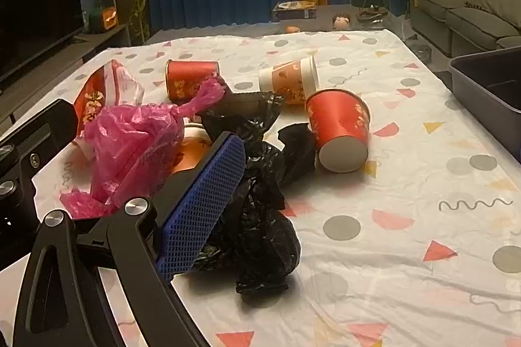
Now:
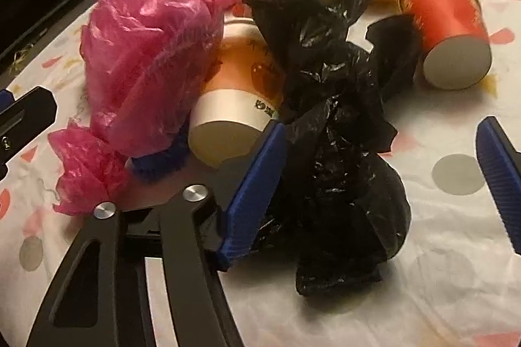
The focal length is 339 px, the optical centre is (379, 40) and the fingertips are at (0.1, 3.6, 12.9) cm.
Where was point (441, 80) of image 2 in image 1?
[333, 166]
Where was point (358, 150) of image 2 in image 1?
[266, 207]
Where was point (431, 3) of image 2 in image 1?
[324, 112]
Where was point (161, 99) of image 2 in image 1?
[147, 177]
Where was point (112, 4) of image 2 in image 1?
[112, 113]
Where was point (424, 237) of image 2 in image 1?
[316, 265]
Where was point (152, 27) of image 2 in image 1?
[140, 130]
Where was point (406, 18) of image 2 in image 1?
[304, 125]
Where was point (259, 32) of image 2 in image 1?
[206, 133]
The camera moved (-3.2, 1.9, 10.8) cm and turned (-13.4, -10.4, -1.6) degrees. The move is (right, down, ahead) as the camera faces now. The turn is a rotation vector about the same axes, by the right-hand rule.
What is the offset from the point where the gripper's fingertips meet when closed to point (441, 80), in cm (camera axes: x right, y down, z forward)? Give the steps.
Same point in image 1: (333, 166)
Lens distortion: too large to triangulate
Depth ≈ 23.6 cm
Right of the camera = (x − centre x) × depth / focal length = (441 − 379) × 23.6 / 339 = 4.3 cm
Down from the camera = (y − centre y) × depth / focal length = (80 − 40) × 23.6 / 339 = 2.8 cm
Offset = (right, down, depth) − fingertips = (4.3, 2.8, 23.6) − (0.1, 3.6, 12.9) = (4.2, -0.8, 10.7) cm
Would the fingertips close on that exact spot? no
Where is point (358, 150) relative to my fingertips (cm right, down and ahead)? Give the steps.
Same point in image 1: (266, 207)
Lens distortion: too large to triangulate
Depth ≈ 12.3 cm
Right of the camera = (x − centre x) × depth / focal length = (358 − 379) × 12.3 / 339 = -0.8 cm
Down from the camera = (y − centre y) × depth / focal length = (150 − 40) × 12.3 / 339 = 4.0 cm
Offset = (right, down, depth) − fingertips = (-0.8, 4.0, 12.3) − (0.1, 3.6, 12.9) = (-0.9, 0.4, -0.6) cm
Would the fingertips close on that exact spot? yes
